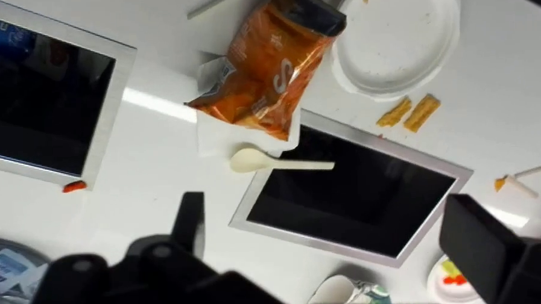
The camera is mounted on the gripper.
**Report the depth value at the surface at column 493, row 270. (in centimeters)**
13.3

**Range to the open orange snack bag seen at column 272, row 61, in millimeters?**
413

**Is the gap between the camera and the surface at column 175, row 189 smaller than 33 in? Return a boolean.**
true

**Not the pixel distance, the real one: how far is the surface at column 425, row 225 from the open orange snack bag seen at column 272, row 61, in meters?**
0.381

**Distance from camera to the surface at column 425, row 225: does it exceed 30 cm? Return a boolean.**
true

